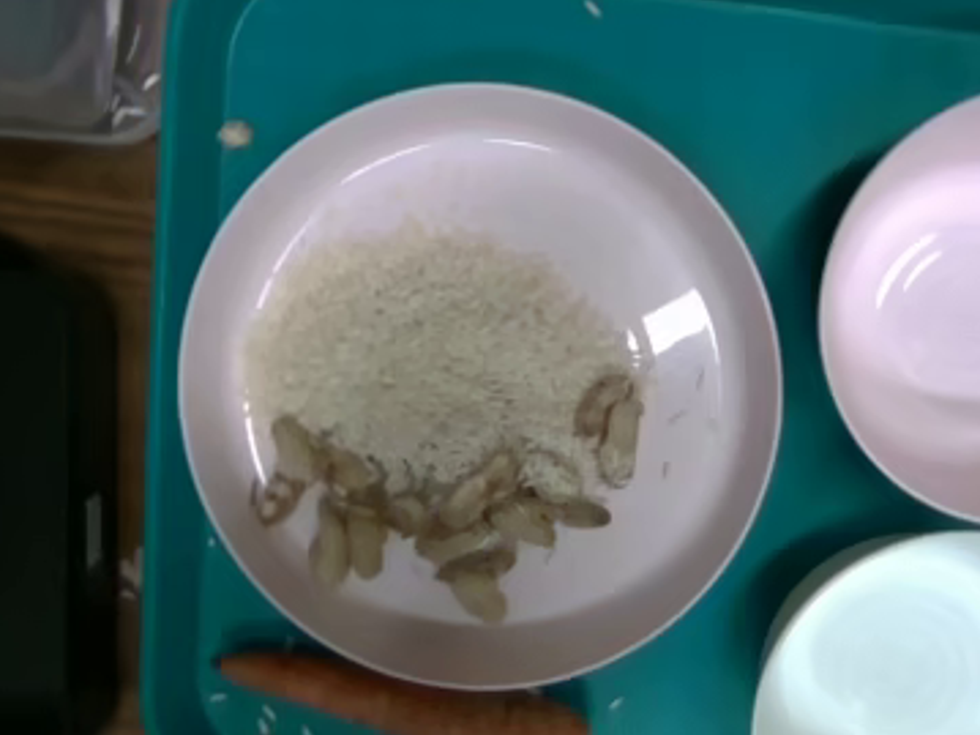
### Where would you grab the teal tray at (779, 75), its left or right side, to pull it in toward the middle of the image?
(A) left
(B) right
(A) left

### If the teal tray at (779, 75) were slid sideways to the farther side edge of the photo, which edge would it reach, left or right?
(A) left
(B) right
(A) left

